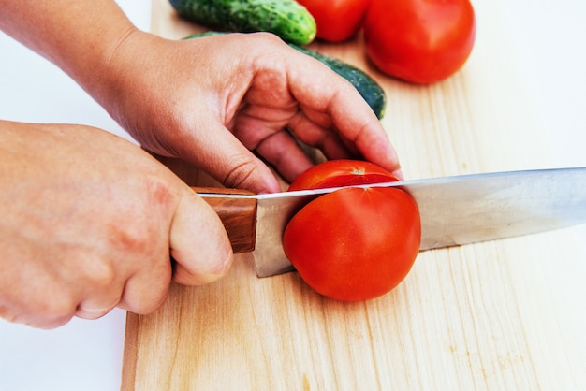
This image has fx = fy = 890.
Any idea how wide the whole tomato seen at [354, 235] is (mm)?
71
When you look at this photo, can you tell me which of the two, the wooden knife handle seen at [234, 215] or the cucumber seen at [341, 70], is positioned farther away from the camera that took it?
cucumber
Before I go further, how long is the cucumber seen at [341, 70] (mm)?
131
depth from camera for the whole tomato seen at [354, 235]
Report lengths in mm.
446
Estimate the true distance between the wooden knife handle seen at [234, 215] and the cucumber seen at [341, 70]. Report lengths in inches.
7.0
